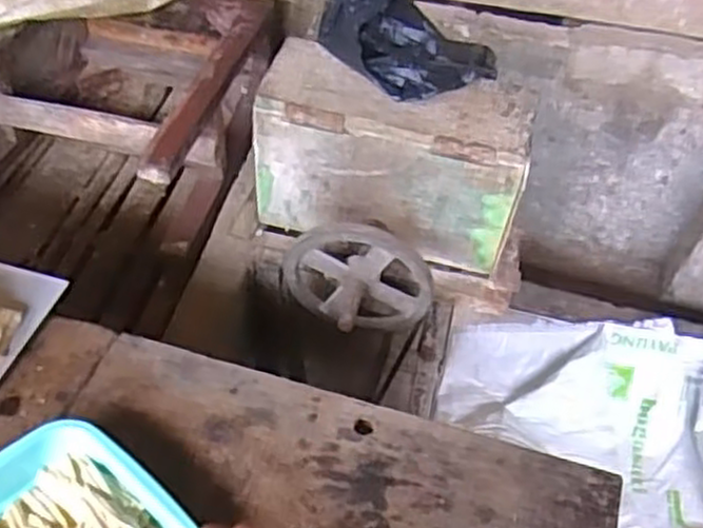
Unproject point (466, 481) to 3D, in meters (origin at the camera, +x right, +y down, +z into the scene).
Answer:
(0.108, 0.205, 0.736)

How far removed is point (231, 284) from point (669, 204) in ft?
4.081

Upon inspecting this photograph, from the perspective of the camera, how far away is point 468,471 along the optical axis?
743 mm

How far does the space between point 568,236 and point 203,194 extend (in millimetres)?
1060

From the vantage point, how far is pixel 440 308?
45.57 inches

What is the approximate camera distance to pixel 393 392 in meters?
1.272

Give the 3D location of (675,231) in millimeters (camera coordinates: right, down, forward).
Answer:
(820, -82, 1989)

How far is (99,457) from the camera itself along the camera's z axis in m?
0.715

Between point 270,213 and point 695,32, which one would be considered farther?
point 695,32

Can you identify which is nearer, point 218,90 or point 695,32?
point 218,90

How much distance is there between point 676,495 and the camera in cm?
155.7

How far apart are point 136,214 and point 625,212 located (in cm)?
119.9

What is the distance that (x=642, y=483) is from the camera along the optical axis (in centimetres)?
157.3

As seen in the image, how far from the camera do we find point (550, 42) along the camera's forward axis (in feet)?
5.620

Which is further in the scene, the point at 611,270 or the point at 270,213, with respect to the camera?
the point at 611,270

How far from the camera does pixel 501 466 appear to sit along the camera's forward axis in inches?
29.50

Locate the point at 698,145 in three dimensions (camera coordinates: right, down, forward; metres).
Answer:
(0.792, -0.269, 1.801)

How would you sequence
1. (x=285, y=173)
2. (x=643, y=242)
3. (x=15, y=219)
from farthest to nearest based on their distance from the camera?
(x=643, y=242) → (x=15, y=219) → (x=285, y=173)

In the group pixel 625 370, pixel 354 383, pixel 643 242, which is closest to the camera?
pixel 354 383

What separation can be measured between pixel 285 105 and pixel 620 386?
1.018 meters

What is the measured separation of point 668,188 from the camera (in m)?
1.905

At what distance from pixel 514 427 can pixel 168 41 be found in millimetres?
1087

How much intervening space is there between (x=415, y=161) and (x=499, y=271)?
224 mm
